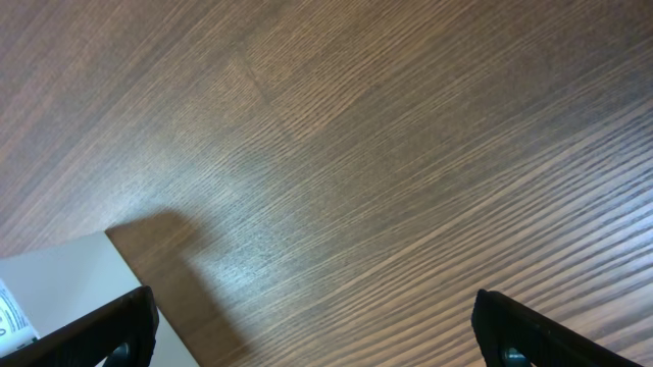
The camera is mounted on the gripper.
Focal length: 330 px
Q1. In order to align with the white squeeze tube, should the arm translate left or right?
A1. Left

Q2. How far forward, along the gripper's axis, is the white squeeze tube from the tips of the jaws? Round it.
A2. 11 centimeters

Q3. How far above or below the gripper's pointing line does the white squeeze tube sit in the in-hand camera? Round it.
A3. 15 centimeters down

